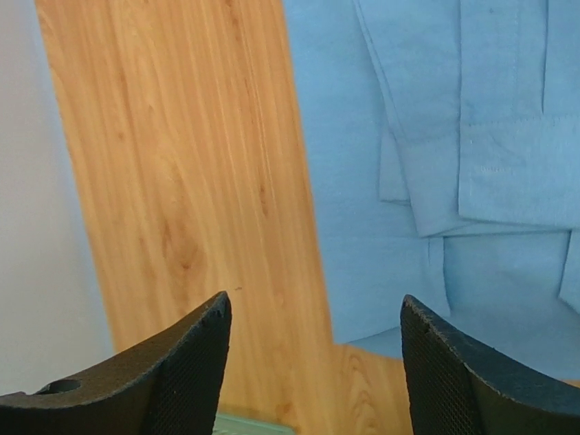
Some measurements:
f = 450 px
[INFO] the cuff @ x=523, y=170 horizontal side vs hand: Right
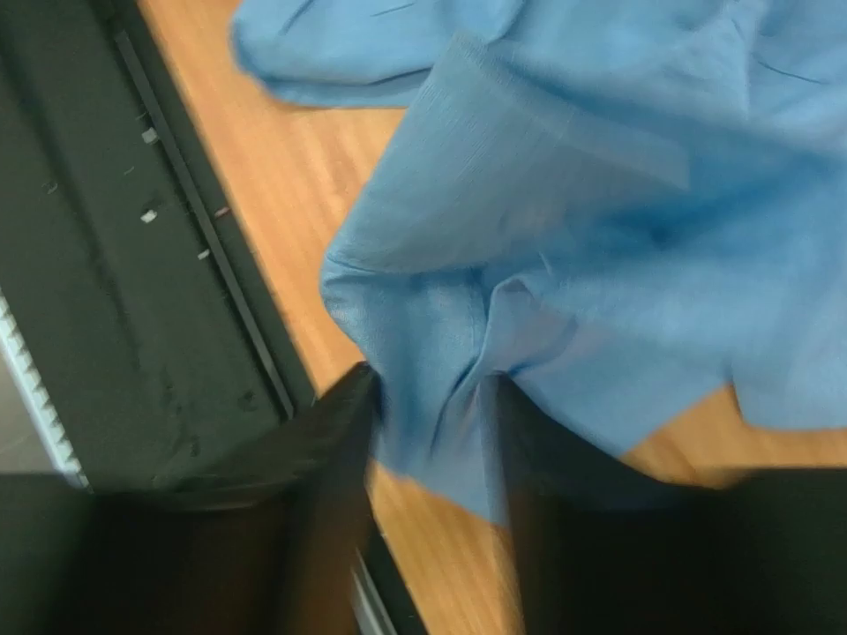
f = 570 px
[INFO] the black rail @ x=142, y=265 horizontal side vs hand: Left
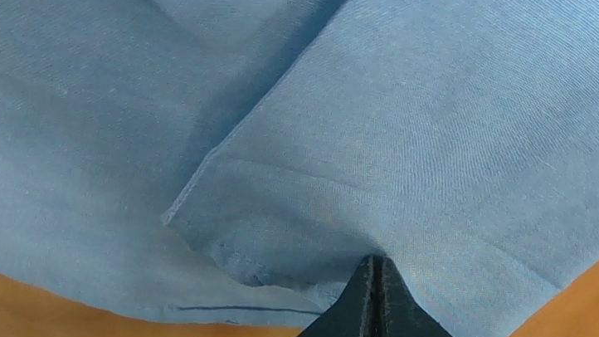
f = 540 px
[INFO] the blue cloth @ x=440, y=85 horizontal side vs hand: Right
